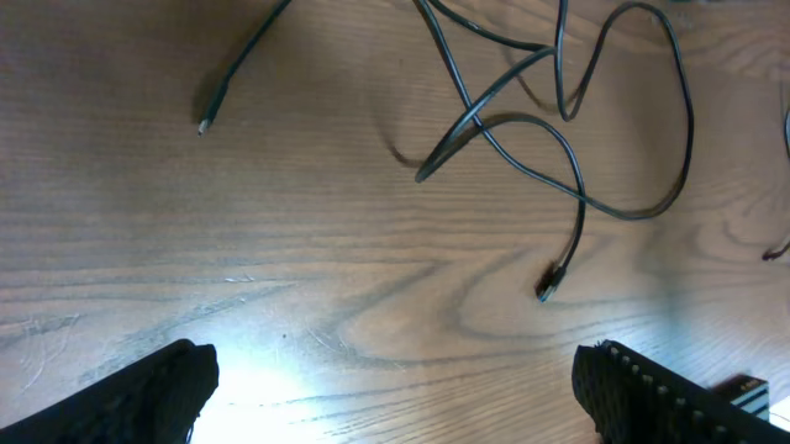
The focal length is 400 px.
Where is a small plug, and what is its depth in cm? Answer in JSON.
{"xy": [552, 276], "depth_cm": 35.2}
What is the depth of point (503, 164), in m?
0.326
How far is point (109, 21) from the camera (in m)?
0.203
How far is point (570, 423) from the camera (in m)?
0.367
